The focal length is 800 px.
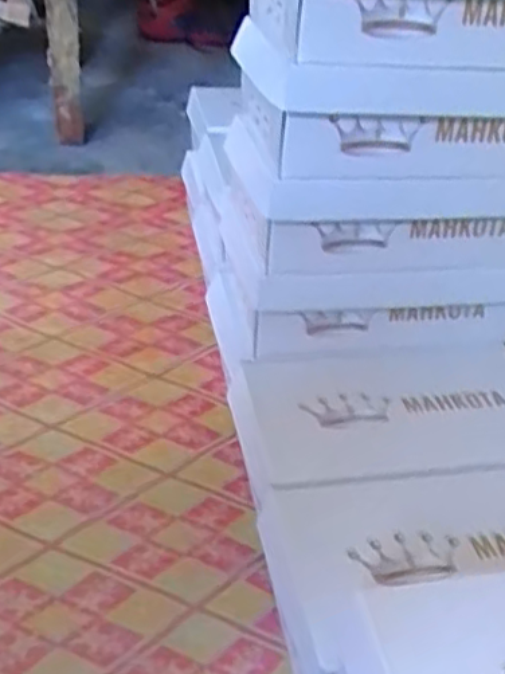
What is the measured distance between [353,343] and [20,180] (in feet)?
2.154

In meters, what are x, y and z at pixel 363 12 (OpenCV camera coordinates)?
(0.086, -0.250, 0.620)

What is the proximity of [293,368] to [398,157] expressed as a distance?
0.226 m

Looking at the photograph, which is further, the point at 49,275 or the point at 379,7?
the point at 49,275

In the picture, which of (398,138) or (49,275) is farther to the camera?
(49,275)

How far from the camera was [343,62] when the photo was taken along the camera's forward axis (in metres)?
0.635

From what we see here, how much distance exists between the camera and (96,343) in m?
0.930

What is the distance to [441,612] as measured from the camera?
0.445 m

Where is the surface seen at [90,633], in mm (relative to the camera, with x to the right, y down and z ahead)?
(-125, 229, 625)

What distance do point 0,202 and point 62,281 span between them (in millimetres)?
225

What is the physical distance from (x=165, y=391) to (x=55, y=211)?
44.0 centimetres

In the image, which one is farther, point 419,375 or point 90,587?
point 419,375

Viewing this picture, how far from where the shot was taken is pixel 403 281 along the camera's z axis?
771 mm

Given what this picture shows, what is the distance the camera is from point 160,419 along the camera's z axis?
830 millimetres

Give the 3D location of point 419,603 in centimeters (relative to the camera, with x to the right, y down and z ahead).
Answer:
(9.5, 15.2, 45.2)

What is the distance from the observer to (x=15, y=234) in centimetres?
110.9

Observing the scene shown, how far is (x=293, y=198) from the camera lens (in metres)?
0.689

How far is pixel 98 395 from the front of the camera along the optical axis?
85.5 centimetres

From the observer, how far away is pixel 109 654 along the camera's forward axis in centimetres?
61.2

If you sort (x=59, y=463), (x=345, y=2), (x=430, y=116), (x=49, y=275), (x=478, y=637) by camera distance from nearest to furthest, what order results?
1. (x=478, y=637)
2. (x=345, y=2)
3. (x=430, y=116)
4. (x=59, y=463)
5. (x=49, y=275)

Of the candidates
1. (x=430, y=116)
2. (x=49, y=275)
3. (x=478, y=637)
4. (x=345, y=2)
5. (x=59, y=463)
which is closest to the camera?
(x=478, y=637)

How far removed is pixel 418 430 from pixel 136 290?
464mm

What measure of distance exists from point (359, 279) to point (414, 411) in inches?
5.27
